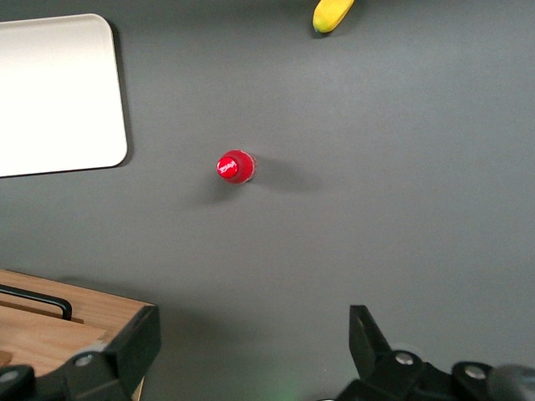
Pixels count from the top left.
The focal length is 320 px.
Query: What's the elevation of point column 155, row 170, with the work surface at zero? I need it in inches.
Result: 0.0 inches
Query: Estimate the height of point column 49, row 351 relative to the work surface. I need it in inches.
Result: 8.5 inches
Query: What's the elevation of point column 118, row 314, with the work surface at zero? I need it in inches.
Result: 2.8 inches
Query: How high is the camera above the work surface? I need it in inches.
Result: 23.6 inches
